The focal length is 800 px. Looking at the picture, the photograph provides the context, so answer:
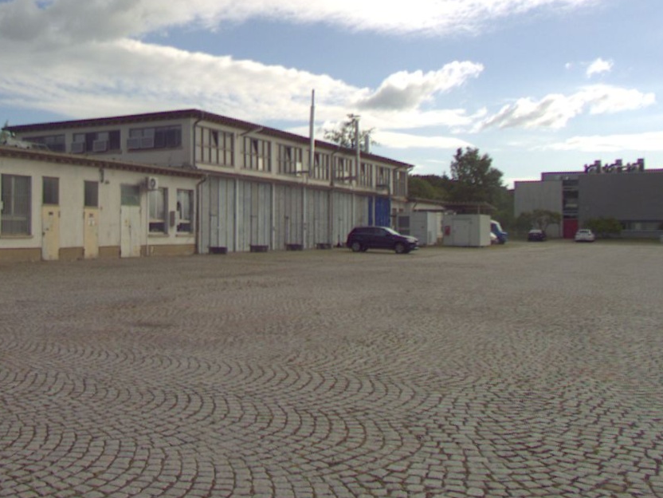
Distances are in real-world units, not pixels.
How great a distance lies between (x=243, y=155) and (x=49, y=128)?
1147cm

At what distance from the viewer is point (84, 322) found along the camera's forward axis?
1113cm

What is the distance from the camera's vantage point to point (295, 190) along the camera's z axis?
53.9 meters

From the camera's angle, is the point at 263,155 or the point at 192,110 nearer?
the point at 192,110

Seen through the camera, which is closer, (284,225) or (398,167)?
(284,225)

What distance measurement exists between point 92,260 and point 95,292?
50.6 feet

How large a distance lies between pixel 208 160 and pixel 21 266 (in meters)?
16.8

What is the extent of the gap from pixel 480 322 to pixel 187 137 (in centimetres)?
3037

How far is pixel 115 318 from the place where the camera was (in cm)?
1163

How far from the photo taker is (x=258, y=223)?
48.5 meters

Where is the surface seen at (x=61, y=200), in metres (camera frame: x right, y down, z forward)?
(-10.60, -1.82, 30.24)

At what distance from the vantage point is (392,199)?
2891 inches

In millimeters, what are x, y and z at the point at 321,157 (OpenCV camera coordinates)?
(-783, -6423, 58880)

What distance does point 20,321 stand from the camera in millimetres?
11056

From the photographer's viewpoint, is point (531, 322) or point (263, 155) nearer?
point (531, 322)

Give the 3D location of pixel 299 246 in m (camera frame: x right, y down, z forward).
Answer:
(-2.04, -0.19, 49.48)

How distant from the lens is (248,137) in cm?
4695

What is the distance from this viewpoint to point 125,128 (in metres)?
41.9

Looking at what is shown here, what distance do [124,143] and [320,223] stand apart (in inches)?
774

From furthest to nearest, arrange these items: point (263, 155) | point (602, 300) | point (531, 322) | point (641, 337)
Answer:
point (263, 155) > point (602, 300) > point (531, 322) > point (641, 337)

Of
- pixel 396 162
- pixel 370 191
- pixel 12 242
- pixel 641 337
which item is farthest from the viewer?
pixel 396 162

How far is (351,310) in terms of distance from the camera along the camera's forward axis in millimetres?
13910

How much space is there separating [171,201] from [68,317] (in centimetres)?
2687
